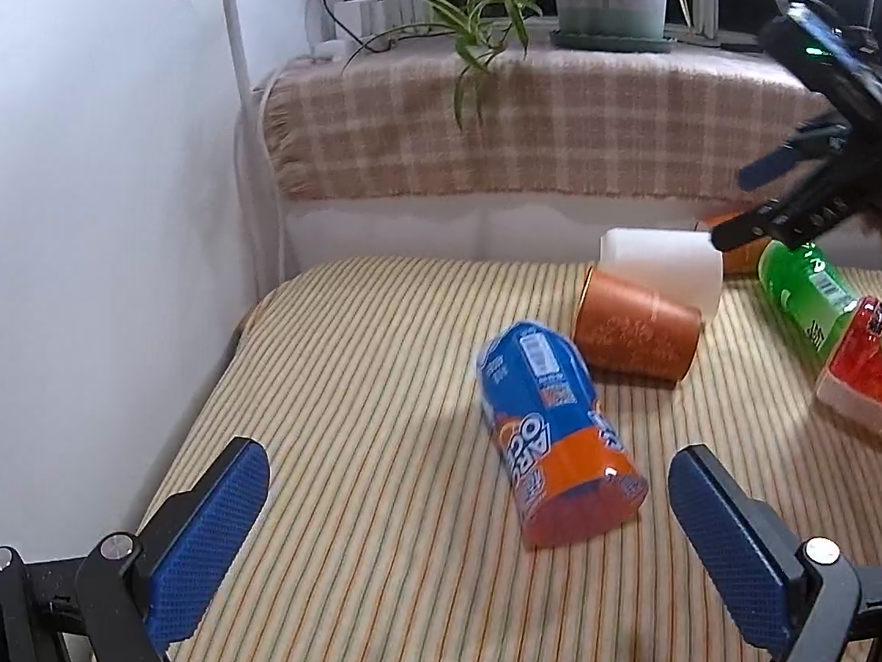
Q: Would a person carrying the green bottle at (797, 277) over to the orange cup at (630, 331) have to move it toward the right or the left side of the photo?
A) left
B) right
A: A) left
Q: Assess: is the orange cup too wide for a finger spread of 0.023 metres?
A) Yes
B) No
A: A) Yes
